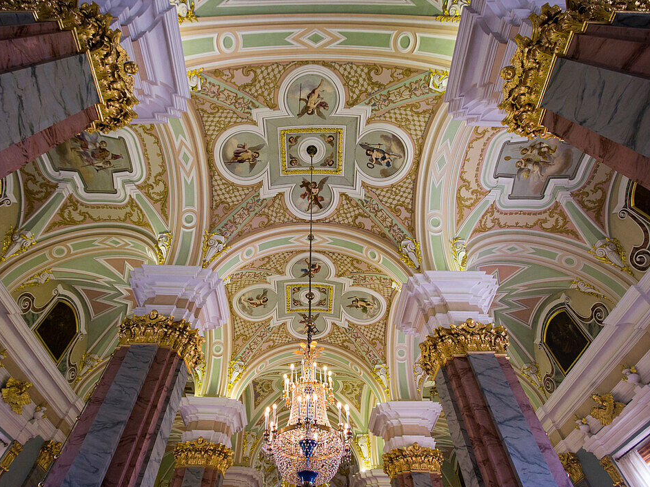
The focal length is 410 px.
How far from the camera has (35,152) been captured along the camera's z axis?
2.83 meters

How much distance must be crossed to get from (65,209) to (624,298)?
10608 millimetres

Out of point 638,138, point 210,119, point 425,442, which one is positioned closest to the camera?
point 638,138

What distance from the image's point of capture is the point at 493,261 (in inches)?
366

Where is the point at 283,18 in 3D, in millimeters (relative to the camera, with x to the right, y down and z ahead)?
(-627, -3379, 6146)

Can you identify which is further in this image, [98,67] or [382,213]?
[382,213]

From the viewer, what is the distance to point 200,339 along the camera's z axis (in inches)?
254

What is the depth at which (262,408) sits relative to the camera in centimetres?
1520

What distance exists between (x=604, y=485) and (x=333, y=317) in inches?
267

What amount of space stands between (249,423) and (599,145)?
1447 centimetres

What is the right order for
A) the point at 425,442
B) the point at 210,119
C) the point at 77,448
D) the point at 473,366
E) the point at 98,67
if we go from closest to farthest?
the point at 98,67
the point at 77,448
the point at 473,366
the point at 210,119
the point at 425,442

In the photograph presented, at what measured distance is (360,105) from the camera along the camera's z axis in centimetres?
756

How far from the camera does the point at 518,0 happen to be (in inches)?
156

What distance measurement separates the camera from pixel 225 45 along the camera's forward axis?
633 cm

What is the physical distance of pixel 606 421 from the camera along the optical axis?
25.9ft

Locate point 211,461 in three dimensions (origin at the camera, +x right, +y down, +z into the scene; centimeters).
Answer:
(-247, 476, 892)

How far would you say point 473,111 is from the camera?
4.93m

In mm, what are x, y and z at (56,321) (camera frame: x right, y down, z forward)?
(-6321, 1834, 9491)

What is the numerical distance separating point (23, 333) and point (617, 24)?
10.2 metres

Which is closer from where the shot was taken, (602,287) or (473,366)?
(473,366)

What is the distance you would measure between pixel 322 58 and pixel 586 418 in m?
8.76

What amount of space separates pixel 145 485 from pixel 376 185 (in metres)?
6.34
